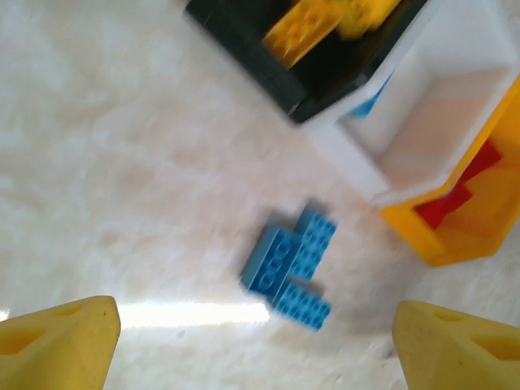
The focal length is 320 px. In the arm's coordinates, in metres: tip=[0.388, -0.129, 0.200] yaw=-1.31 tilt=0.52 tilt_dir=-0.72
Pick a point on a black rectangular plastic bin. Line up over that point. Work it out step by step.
Black rectangular plastic bin: pixel (244, 49)
Where the gripper would land: (158, 203)
Offset right in the picture ≈ 0.055 m
Offset up in the picture ≈ 0.115 m
Picture right, in the arm's axes = (cos(yaw), sin(yaw)) = (cos(-1.31), sin(-1.31)) = (0.258, -0.966)
Picture up, in the arm's axes = (-sin(yaw), cos(yaw)) = (0.966, 0.258)
Move = offset right × picture right + offset up × picture up = 0.055 × (0.258, -0.966) + 0.115 × (0.966, 0.258) = (0.125, -0.023) m
Goal = tip + move = (0.388, -0.129) + (0.125, -0.023) = (0.513, -0.152) m
Length of the move = √(0.125² + (-0.023)²) = 0.127 m
Lined up already (within 0.02 m)? 0.127 ≥ 0.02, so no
